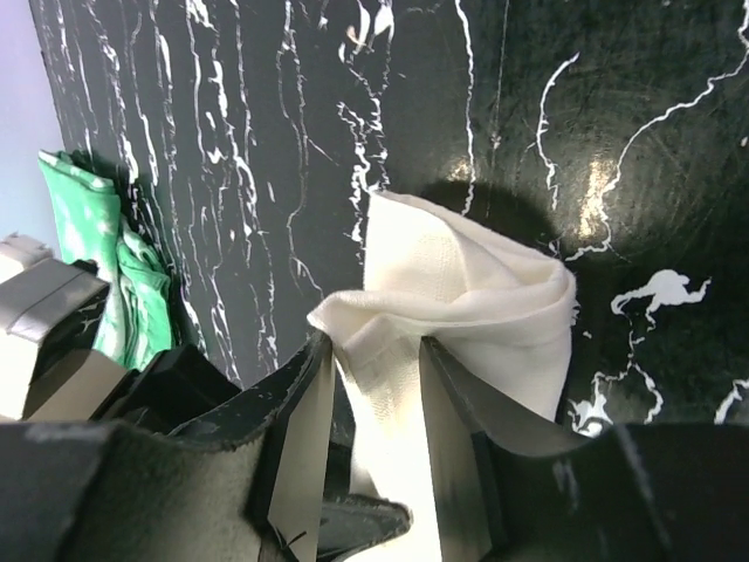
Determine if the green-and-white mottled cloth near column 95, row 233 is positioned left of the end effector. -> Yes
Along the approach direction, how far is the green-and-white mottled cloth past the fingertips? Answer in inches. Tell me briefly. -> 8.7 inches along the approach axis.
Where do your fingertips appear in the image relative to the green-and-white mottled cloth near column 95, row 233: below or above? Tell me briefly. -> The fingertips appear below the green-and-white mottled cloth near column 95, row 233 in the image.
